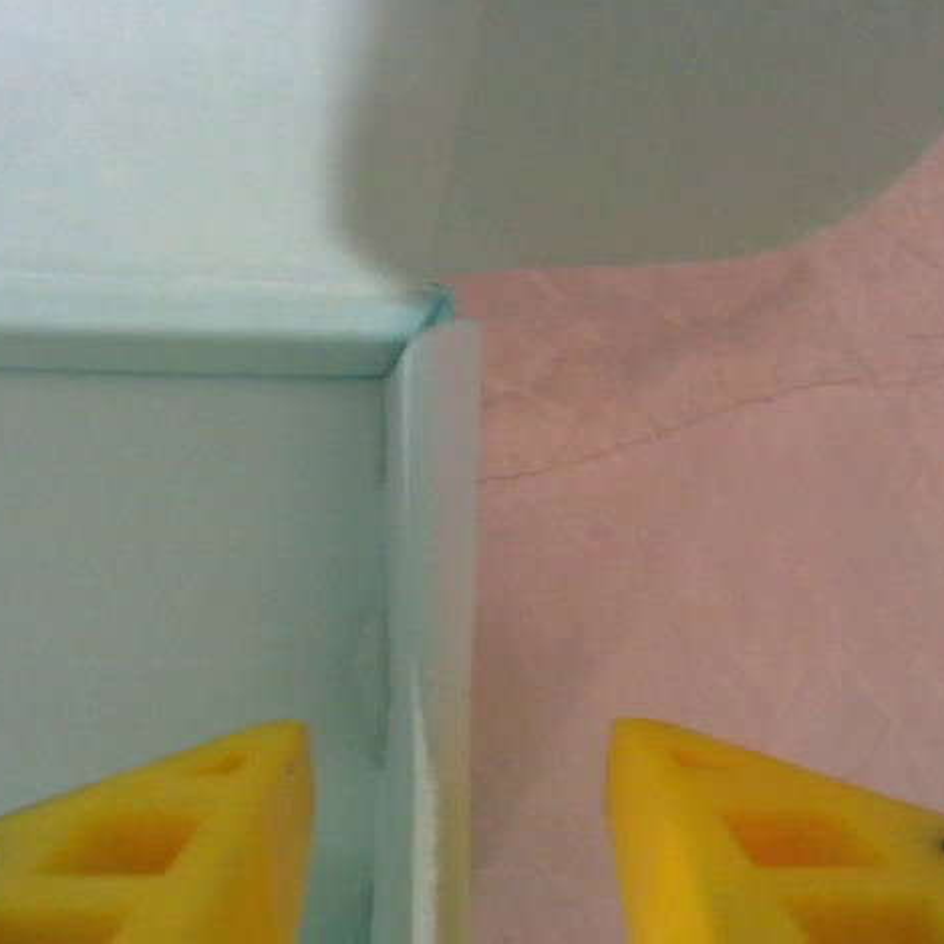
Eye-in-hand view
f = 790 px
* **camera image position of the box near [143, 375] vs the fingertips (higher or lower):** Higher.
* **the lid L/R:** Left.
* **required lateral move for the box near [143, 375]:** Left.
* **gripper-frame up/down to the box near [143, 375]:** Up: 3.0 centimeters.
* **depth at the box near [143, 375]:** 12.4 centimeters.
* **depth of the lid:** 12.9 centimeters.
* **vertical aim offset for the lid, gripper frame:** Up: 6.4 centimeters.
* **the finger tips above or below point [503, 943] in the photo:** Above.
